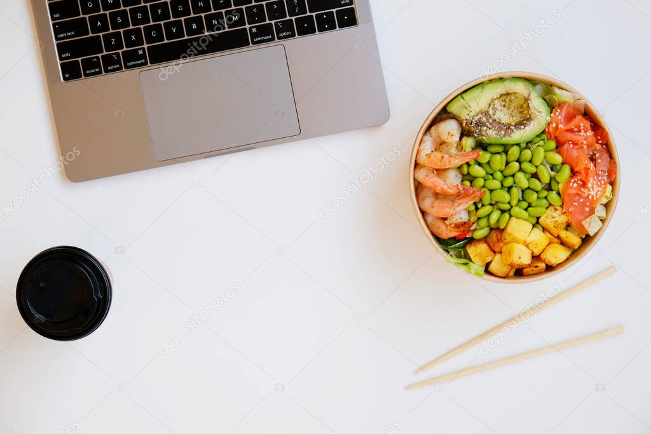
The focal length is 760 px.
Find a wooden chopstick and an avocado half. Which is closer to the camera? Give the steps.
Wooden chopstick: at (521, 357), depth ~ 72.1 cm
Avocado half: at (503, 110), depth ~ 63.8 cm
Comparison: 63.8 < 72.1
Closer: avocado half
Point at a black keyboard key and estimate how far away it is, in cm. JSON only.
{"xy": [208, 47], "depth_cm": 68.0}
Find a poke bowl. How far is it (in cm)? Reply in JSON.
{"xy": [515, 178], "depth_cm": 64.7}
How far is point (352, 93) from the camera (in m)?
0.688
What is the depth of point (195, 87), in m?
0.687
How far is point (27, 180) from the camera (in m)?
0.722
